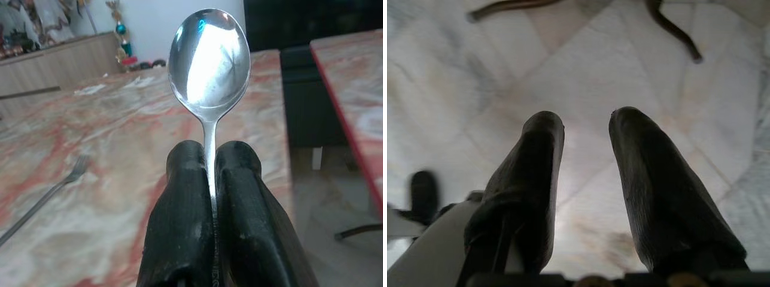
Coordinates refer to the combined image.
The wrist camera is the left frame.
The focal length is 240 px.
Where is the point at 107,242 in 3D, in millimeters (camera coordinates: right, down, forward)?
(-84, 102, 246)

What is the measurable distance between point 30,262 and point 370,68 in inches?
24.90

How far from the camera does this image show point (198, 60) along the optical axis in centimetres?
11.9

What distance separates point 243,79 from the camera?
0.385 ft

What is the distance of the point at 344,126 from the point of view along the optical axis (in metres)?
0.326

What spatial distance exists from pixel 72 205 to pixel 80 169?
0.087 m

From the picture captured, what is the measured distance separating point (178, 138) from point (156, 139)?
40 millimetres

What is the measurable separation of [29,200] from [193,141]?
338 mm

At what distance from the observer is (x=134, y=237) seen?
0.244 meters

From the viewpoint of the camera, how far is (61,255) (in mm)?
242

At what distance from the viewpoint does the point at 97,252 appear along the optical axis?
0.236 m

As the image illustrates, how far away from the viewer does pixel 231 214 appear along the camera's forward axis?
0.065 metres

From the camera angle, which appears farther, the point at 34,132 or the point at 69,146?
the point at 34,132

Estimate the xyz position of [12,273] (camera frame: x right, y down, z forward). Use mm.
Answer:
(-172, 128, 235)

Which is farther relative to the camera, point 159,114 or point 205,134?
point 159,114

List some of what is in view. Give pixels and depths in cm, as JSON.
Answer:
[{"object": "fork", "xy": [47, 195], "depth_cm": 34.1}, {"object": "metal spoon", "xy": [209, 56], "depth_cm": 11.9}]

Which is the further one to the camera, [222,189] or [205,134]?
[205,134]

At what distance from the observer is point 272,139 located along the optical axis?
34.4 cm
